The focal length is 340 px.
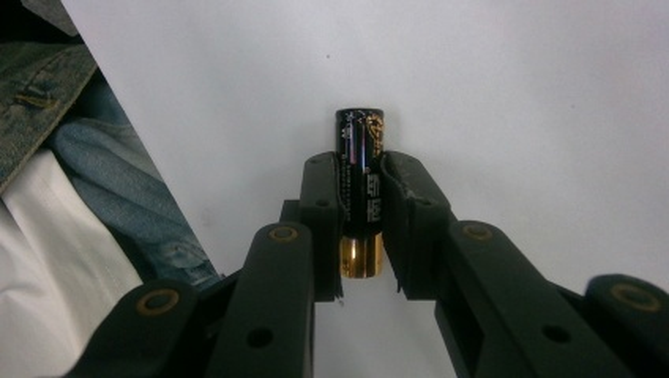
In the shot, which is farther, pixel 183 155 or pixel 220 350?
pixel 183 155

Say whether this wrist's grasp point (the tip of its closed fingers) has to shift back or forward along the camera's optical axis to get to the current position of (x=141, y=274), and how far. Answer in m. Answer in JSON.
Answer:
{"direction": "forward", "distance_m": 0.122}

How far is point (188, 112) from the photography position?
11.4cm

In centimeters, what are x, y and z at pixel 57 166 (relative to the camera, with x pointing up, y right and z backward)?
(1.4, -17.5, -21.5)

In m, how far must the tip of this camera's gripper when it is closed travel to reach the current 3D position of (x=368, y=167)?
0.024

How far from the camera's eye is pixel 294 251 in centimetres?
6.6

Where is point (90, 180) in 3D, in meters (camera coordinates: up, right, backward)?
(0.005, -0.156, -0.219)

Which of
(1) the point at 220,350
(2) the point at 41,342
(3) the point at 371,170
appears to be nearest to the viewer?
(1) the point at 220,350

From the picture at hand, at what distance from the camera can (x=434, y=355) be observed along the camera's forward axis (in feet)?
0.381

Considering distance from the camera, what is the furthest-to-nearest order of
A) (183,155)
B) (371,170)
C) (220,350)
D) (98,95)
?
1. (98,95)
2. (183,155)
3. (371,170)
4. (220,350)

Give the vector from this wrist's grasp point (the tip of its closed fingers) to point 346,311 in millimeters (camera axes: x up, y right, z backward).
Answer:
(-35, -5, -5)

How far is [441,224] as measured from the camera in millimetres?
75

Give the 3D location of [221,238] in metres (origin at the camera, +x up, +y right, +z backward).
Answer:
(-0.017, -0.039, -0.119)

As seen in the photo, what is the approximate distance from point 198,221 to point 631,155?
137mm

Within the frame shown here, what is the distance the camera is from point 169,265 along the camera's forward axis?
23.7 cm

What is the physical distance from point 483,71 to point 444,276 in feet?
0.206

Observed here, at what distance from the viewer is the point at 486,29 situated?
99 mm

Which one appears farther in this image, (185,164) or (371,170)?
(185,164)

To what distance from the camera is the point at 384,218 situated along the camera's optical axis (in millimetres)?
93

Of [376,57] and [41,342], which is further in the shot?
[41,342]

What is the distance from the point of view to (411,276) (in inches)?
3.09

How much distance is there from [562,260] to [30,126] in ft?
0.971

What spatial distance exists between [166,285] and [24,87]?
0.267 meters

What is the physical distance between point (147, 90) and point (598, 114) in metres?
0.141

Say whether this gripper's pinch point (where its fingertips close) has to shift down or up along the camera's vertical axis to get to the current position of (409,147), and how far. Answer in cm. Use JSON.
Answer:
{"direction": "up", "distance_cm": 1.9}

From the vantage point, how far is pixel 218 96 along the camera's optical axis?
0.111 metres
